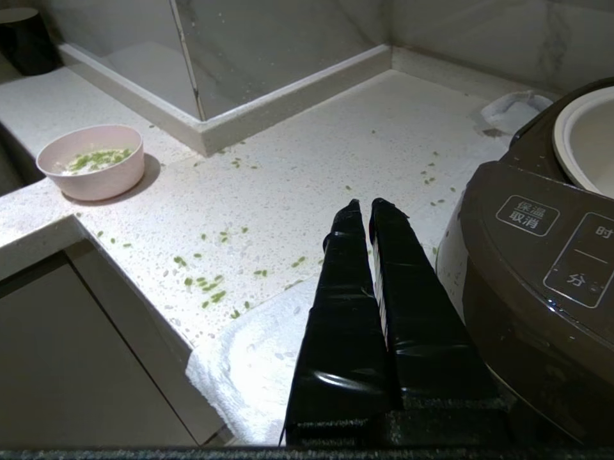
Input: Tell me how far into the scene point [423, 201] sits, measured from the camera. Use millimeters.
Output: Along the camera's viewing axis, point [423, 201] is 484 millimetres out.
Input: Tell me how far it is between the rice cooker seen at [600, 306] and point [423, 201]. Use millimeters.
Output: The Euclidean distance from the rice cooker seen at [600, 306] to point [423, 201] measures 355 millimetres.
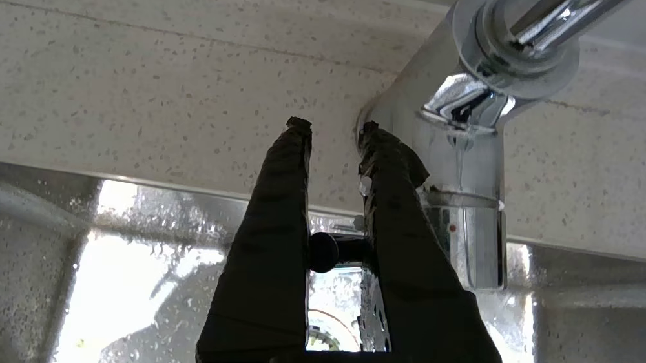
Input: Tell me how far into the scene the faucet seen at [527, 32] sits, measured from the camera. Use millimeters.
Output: Along the camera's viewing axis, the faucet seen at [527, 32] is 131 millimetres out.
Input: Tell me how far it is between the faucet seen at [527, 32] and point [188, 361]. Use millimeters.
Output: The Euclidean distance from the faucet seen at [527, 32] to point [188, 361] measures 398 millimetres.
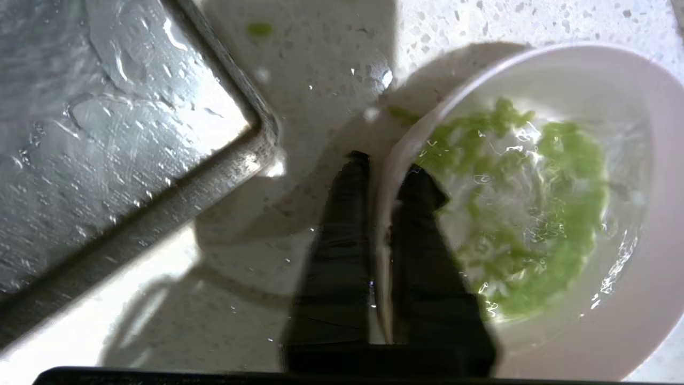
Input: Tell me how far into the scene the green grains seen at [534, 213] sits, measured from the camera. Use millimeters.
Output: Along the camera's viewing axis, the green grains seen at [534, 213] is 154 millimetres out.
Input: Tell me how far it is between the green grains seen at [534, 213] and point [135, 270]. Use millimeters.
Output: The Euclidean distance from the green grains seen at [534, 213] to point [135, 270] measures 171 millimetres.
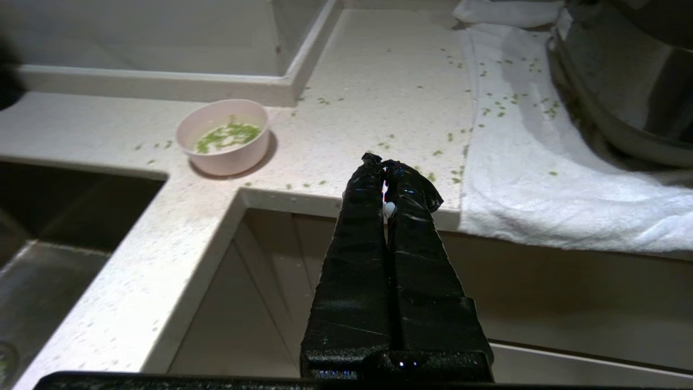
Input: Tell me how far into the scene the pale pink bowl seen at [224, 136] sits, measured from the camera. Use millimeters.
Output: Along the camera's viewing axis, the pale pink bowl seen at [224, 136] is 485 millimetres out.
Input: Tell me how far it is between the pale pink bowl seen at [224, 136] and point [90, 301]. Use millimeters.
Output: The Euclidean distance from the pale pink bowl seen at [224, 136] to point [90, 301] measures 249 millimetres.
